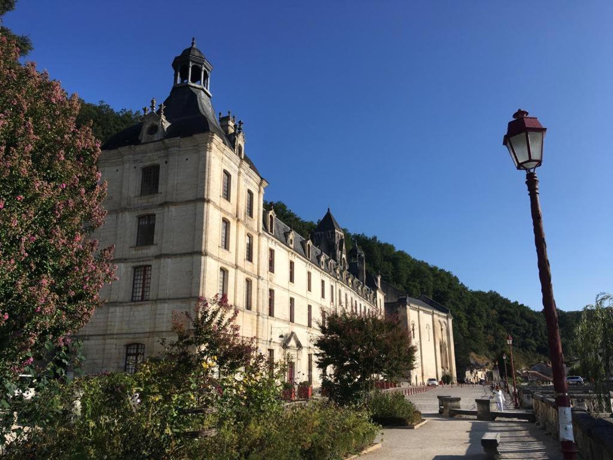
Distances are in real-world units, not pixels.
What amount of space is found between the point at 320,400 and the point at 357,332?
5.34 m

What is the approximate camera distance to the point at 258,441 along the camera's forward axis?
768 cm

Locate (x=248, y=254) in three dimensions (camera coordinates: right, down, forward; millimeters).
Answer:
(-3704, 1539, 30453)

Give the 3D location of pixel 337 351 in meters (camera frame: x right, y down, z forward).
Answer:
(1.25, 4.86, 19.14)

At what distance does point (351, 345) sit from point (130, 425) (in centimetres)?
1293

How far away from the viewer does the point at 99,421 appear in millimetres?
6883

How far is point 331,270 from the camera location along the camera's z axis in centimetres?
5000

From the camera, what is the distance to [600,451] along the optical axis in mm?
6602

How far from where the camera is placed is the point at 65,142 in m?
9.11

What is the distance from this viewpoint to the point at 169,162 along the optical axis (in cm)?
2716

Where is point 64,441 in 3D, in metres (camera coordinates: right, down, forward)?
(-3.28, 2.88, 6.52)

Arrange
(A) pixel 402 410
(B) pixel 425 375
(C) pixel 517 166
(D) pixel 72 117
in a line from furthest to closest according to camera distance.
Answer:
(B) pixel 425 375 → (A) pixel 402 410 → (D) pixel 72 117 → (C) pixel 517 166

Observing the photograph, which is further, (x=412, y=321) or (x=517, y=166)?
(x=412, y=321)

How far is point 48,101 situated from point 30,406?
576cm

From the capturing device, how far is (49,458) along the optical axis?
625 cm

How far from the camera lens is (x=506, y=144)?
5.77 metres

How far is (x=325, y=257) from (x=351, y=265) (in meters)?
19.6

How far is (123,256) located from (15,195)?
19.1 metres

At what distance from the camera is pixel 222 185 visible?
91.1 ft

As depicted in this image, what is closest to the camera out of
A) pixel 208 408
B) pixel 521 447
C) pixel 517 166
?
pixel 517 166

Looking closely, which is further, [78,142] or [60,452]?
[78,142]

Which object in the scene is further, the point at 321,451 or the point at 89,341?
the point at 89,341

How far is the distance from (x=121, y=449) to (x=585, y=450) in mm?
7466
